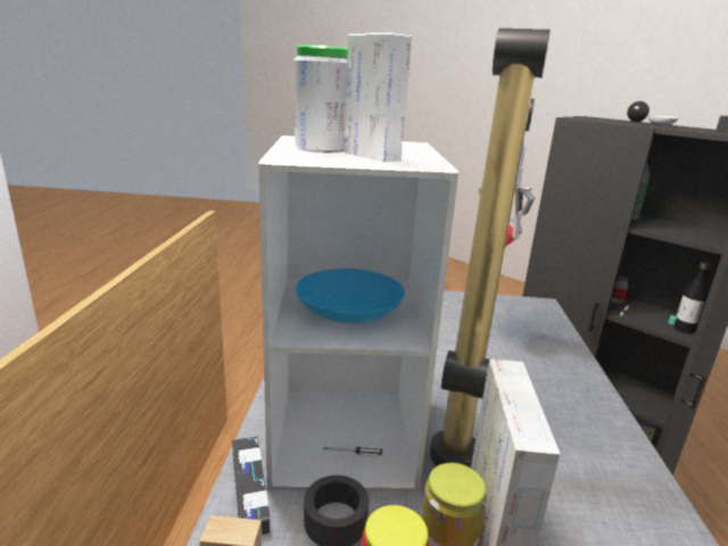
(1) Which sits closer to the camera, the box near (377, 96) or the bowl near (349, 295), in this frame?
Solution: box
(2) How far into the scene is point (387, 389), counting from the camera (centimetres)? Just the number.
Solution: 115.7
(3) What's the camera depth reading for point (296, 484) (centimetres)? Just the number.
Solution: 89.4
(4) the depth at point (251, 371) (centimetres)? Just the number.
Solution: 237.7
(5) how far the bowl near (349, 295) from the jar near (320, 98)
Use centimetres. Just the number.
Solution: 37.2
